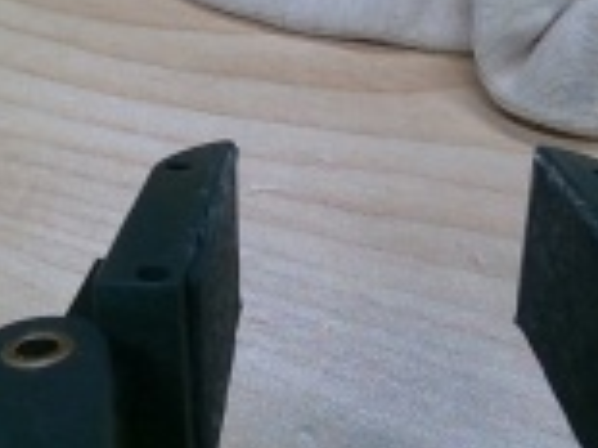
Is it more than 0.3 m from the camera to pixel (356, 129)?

No.

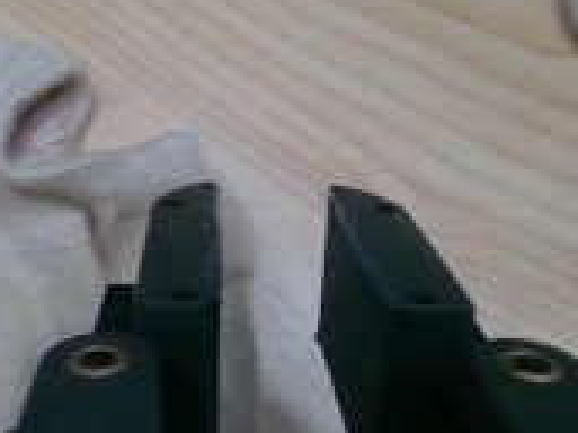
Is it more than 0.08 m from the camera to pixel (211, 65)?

Yes.

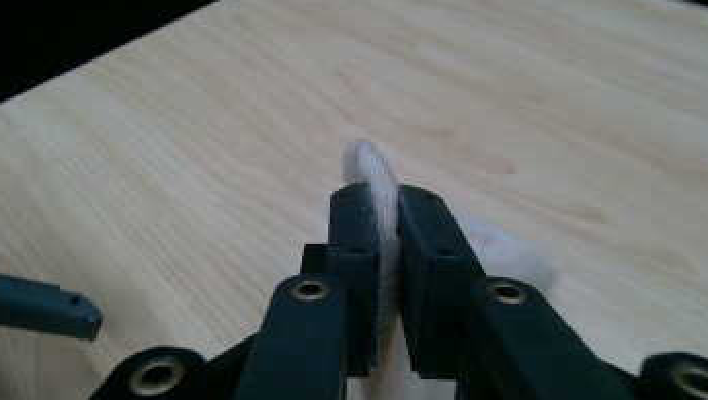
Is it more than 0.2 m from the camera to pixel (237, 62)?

Yes.

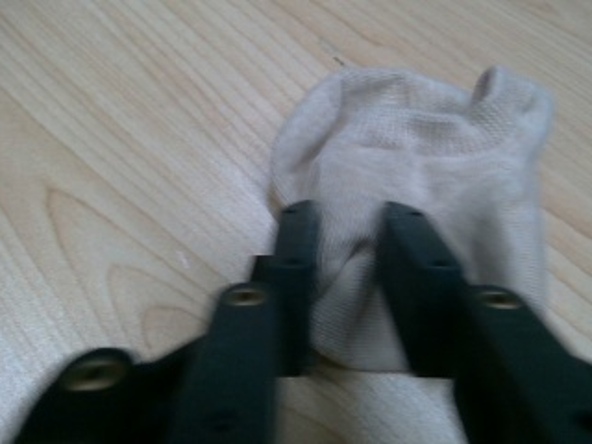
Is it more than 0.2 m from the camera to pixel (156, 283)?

No.

